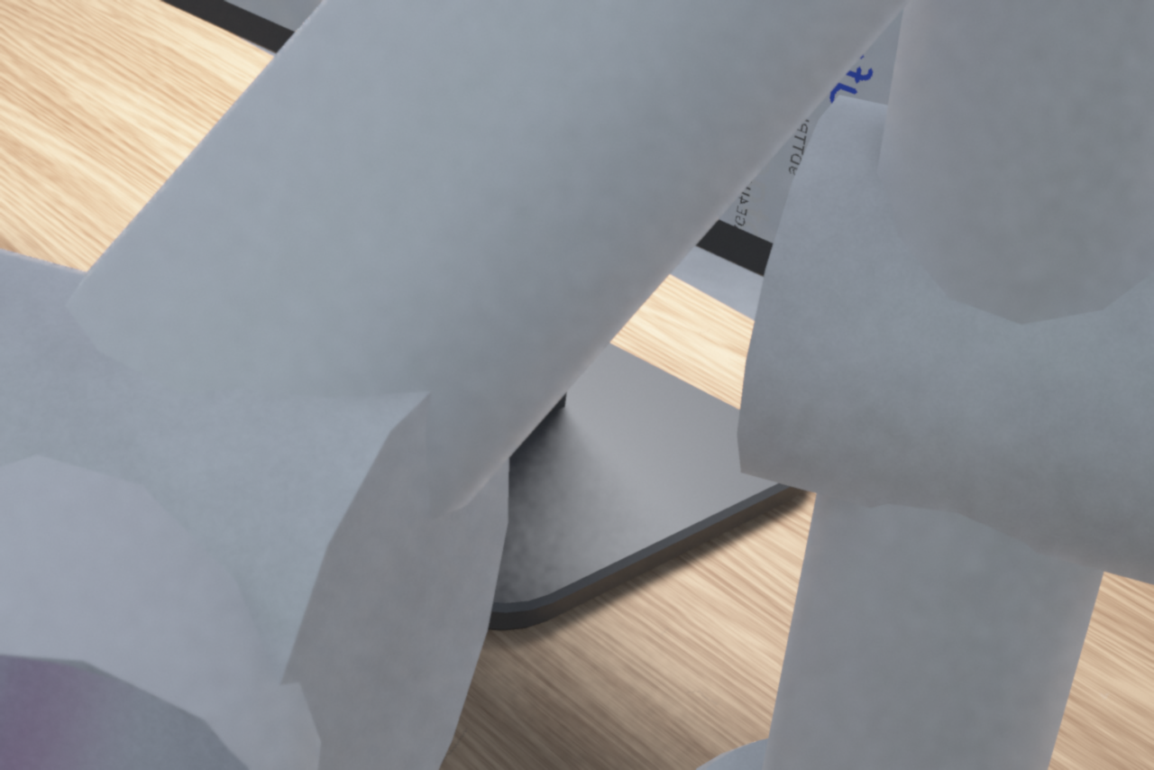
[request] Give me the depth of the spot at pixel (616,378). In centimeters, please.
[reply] 69.3
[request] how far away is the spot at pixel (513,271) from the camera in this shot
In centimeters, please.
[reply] 23.6
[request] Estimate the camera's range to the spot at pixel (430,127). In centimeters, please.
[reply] 23.1
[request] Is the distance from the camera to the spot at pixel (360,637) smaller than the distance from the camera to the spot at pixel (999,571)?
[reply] Yes
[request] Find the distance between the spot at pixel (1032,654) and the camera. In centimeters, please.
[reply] 37.3
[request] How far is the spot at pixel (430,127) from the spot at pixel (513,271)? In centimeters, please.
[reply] 2.1
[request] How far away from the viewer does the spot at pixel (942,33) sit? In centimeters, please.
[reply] 31.3
